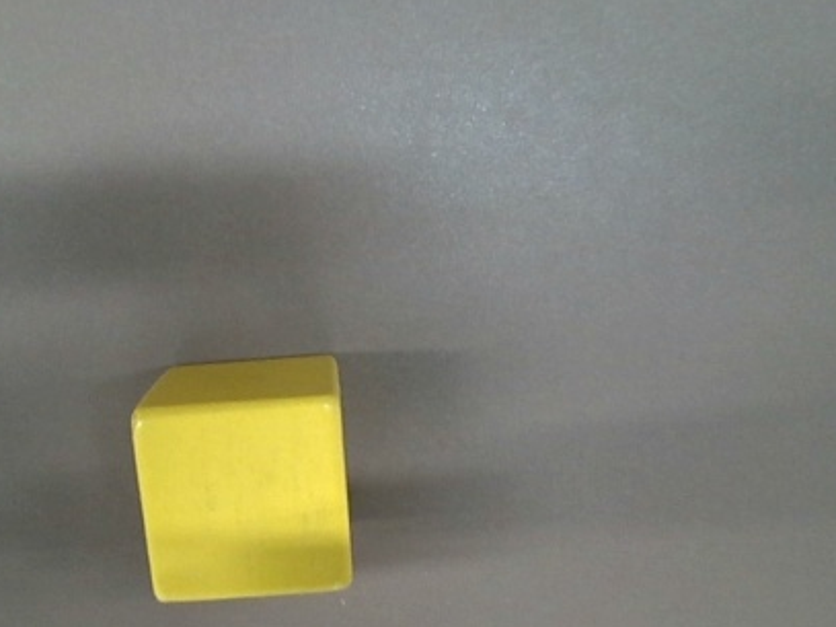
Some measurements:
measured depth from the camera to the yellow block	0.188m
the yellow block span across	0.049m
